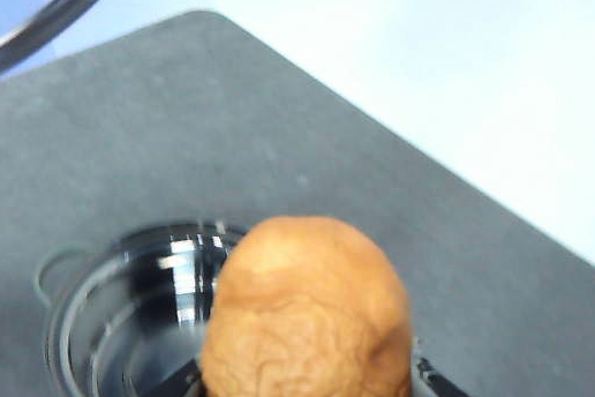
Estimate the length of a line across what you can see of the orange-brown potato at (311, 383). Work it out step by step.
Physical size ≈ 4.7 cm
Endpoints: (201, 380), (412, 386)
Apparent size = √((412 − 201)² + (386 − 380)²) = 211 px
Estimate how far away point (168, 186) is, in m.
0.712
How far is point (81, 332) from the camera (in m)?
0.453
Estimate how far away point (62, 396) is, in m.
0.403
